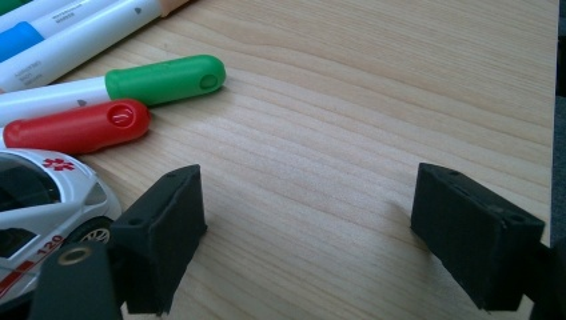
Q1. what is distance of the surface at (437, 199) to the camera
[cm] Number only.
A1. 8

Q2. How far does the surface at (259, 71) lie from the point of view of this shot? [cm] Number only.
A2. 14

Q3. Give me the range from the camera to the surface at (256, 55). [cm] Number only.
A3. 15

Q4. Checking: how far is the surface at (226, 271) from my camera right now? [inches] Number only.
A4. 4

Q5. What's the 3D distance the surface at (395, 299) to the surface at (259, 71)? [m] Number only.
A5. 0.11

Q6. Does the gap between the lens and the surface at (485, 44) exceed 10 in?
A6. Nope

